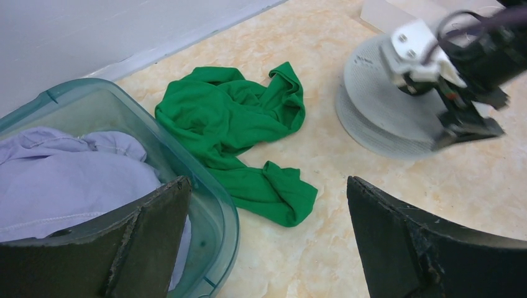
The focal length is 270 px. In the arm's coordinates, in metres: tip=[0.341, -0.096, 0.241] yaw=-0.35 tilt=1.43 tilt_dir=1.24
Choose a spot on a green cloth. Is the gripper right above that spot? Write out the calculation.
Green cloth: at (224, 114)
Going straight down, the gripper lands at: (283, 258)
Offset right in the picture ≈ -0.078 m
Offset up in the picture ≈ 0.185 m
Picture right, in the arm's axes = (cos(yaw), sin(yaw)) = (cos(-0.35), sin(-0.35)) = (0.939, -0.343)
Picture up, in the arm's axes = (-sin(yaw), cos(yaw)) = (0.343, 0.939)
Move = offset right × picture right + offset up × picture up = -0.078 × (0.939, -0.343) + 0.185 × (0.343, 0.939) = (-0.010, 0.200) m
Target = tip + move = (0.341, -0.096) + (-0.010, 0.200) = (0.331, 0.104) m
Length of the move = √((-0.010)² + 0.200²) = 0.200 m
Lined up (within 0.02 m)? 0.200 ≥ 0.02, so no
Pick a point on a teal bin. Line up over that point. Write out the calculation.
Teal bin: at (84, 107)
Going straight down, the gripper lands at: (283, 258)
Offset right in the picture ≈ -0.290 m
Offset up in the picture ≈ 0.202 m
Picture right, in the arm's axes = (cos(yaw), sin(yaw)) = (cos(-0.35), sin(-0.35)) = (0.939, -0.343)
Picture up, in the arm's axes = (-sin(yaw), cos(yaw)) = (0.343, 0.939)
Move = offset right × picture right + offset up × picture up = -0.290 × (0.939, -0.343) + 0.202 × (0.343, 0.939) = (-0.203, 0.289) m
Target = tip + move = (0.341, -0.096) + (-0.203, 0.289) = (0.138, 0.193) m
Length of the move = √((-0.203)² + 0.289²) = 0.353 m
Lined up already (within 0.02 m)? 0.353 ≥ 0.02, so no
